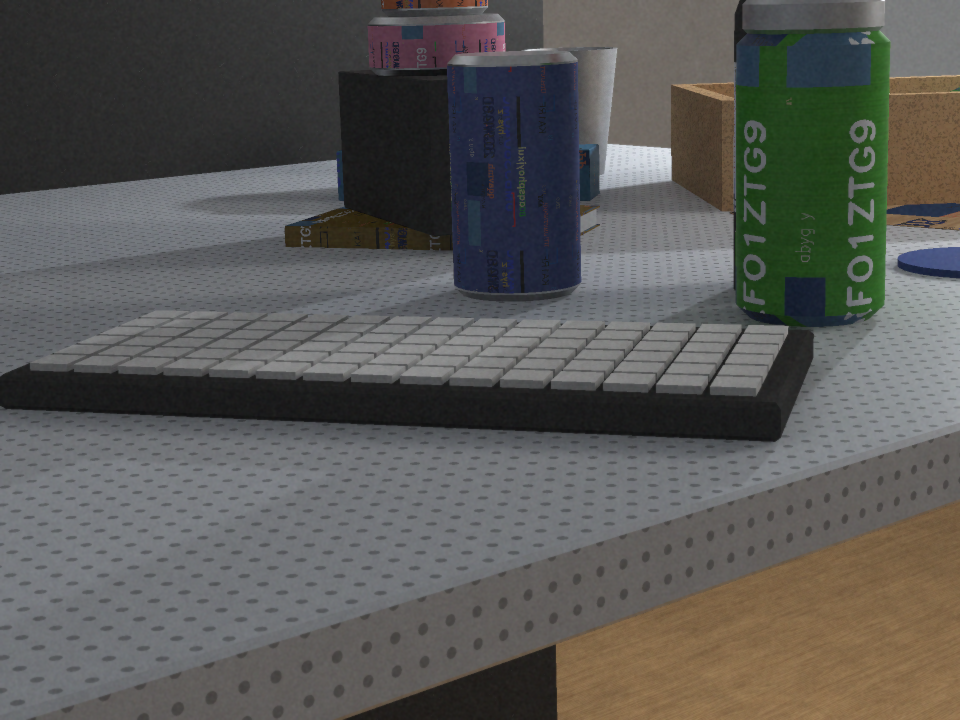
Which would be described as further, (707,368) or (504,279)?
(504,279)

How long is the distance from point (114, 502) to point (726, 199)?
708 mm

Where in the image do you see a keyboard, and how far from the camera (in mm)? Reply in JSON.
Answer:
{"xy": [432, 373], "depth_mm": 632}

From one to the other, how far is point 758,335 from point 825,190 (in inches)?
4.37

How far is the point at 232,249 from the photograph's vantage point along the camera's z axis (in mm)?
1069

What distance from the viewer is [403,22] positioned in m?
1.031

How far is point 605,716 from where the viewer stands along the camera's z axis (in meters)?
2.381

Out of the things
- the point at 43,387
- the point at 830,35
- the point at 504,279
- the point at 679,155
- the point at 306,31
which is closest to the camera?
the point at 43,387

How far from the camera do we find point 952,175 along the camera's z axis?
1.178 metres

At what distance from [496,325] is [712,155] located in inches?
20.49

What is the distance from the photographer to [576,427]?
606 millimetres

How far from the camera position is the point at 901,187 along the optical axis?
3.865ft

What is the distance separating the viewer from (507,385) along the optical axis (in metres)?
0.620

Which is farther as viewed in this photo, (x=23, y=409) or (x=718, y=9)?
(x=718, y=9)

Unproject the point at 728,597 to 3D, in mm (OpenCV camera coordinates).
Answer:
(408, 390, 2824)

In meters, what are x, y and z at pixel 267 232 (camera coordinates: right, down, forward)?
(-0.141, -0.085, 1.140)

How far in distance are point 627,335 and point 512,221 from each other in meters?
0.178

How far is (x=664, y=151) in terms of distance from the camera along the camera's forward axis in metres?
1.602
